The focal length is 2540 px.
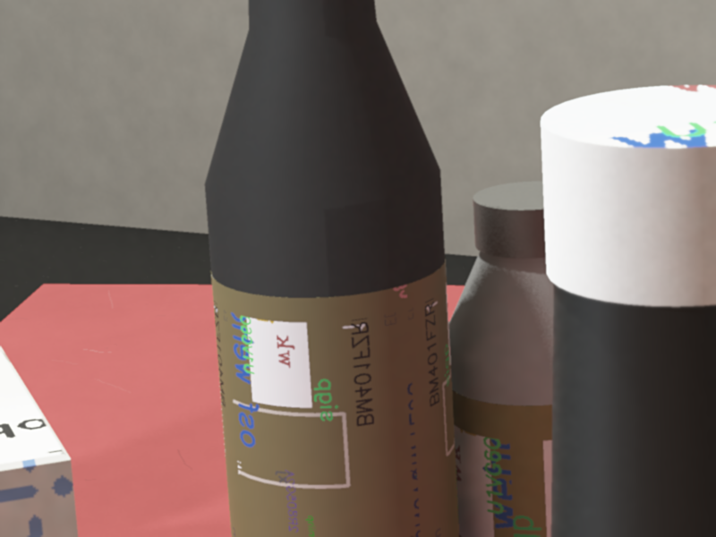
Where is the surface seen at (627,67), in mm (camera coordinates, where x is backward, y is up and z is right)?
(-3987, 315, 423)

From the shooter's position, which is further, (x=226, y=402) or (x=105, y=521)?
(x=105, y=521)

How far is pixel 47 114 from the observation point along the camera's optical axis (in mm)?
4535

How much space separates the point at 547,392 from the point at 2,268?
3702 millimetres

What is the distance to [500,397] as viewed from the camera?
0.66 m

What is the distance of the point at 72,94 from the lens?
177.12 inches

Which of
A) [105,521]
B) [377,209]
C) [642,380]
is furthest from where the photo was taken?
[105,521]

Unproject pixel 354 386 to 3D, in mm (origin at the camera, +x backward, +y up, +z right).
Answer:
(-630, -29, -1)

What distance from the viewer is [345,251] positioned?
2.035ft

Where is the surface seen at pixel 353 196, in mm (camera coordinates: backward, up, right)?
(-618, 18, -1)

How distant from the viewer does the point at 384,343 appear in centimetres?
63.0

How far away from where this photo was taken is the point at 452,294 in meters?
1.02

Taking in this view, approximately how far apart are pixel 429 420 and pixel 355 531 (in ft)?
0.11

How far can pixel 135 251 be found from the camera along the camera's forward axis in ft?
14.29

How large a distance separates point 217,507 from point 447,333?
0.18 m

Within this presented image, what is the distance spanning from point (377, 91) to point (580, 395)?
35.5cm

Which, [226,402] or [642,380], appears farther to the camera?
[226,402]

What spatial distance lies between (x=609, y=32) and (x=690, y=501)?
3.75 m

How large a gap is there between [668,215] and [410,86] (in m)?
3.93

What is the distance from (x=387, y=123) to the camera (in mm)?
625

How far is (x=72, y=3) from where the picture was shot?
14.586 feet

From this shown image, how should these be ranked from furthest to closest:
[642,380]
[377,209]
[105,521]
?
[105,521] > [377,209] > [642,380]

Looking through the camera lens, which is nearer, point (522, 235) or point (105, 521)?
point (522, 235)
